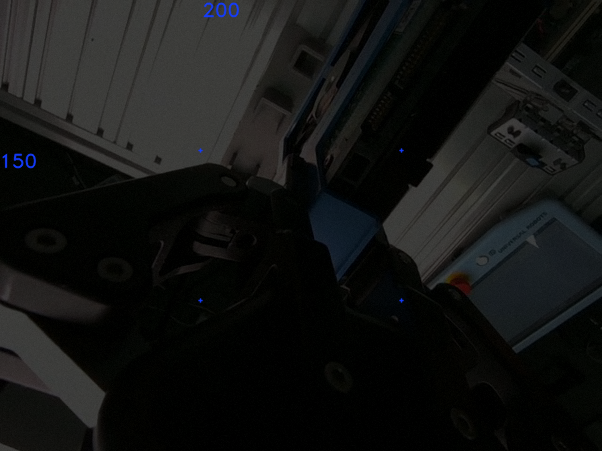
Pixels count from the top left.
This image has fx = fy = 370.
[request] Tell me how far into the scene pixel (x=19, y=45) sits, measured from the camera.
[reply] From the look of it, pixel (x=19, y=45) is 43 cm from the camera.
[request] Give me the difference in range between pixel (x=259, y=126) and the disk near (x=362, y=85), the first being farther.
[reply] Along the optical axis, pixel (x=259, y=126) lies beyond the disk near (x=362, y=85) by 33 cm.
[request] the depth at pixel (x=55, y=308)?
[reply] Seen from the camera, pixel (x=55, y=308) lies at a depth of 6 cm.
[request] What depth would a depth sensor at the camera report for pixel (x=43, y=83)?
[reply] Relative to the camera, pixel (x=43, y=83) sits at a depth of 45 cm.
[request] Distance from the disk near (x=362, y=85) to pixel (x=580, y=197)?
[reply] Measured in 3D, the distance from pixel (x=580, y=197) to the disk near (x=362, y=85) is 53 cm.
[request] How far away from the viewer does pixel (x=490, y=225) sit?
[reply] Pixel (x=490, y=225) is at a depth of 55 cm.
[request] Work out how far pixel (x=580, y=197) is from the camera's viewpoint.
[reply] Relative to the camera, pixel (x=580, y=197) sits at a depth of 52 cm.
